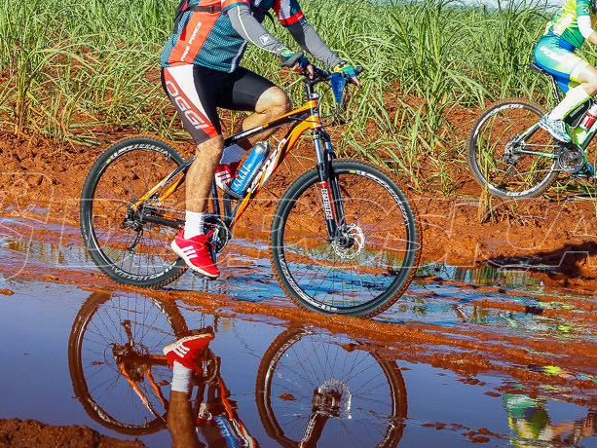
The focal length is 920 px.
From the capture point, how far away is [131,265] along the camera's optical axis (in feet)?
17.8

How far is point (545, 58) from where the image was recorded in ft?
26.9

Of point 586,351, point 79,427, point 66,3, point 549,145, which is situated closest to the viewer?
point 79,427

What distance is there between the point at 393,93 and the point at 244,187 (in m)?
4.88

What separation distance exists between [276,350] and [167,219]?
1.27m

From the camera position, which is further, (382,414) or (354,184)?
(354,184)

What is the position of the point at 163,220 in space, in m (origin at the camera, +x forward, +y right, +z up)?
(5.28, -0.78, 0.02)

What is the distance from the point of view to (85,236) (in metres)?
5.46

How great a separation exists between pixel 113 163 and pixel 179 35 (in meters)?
0.91

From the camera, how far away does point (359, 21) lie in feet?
38.6

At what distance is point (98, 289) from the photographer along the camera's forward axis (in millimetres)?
5194

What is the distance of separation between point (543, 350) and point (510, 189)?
423 centimetres

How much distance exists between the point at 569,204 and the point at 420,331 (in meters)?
3.73

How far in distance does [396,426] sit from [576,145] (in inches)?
200

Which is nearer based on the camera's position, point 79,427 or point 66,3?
point 79,427

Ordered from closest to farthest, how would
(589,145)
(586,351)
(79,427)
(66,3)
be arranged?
(79,427) < (586,351) < (589,145) < (66,3)

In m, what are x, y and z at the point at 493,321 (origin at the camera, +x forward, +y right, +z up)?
(4.97, 1.05, -0.53)

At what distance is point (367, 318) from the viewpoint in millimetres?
4936

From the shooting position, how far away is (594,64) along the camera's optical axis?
31.5 ft

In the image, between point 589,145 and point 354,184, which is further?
point 589,145

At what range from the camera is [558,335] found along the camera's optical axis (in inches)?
188

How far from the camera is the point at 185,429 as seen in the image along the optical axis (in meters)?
3.44

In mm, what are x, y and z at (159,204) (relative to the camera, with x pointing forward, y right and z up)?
(5294, -801, 115)
